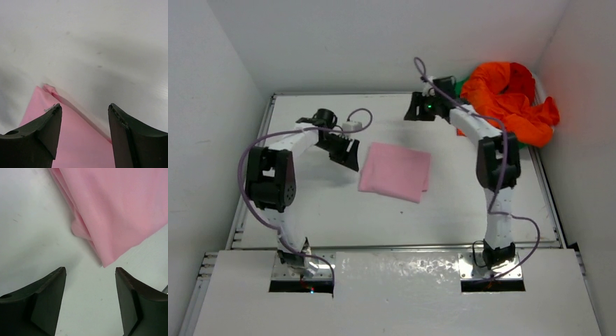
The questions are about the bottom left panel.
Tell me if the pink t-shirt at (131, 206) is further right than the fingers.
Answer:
Yes
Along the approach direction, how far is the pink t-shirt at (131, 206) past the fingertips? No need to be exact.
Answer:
0.12 metres
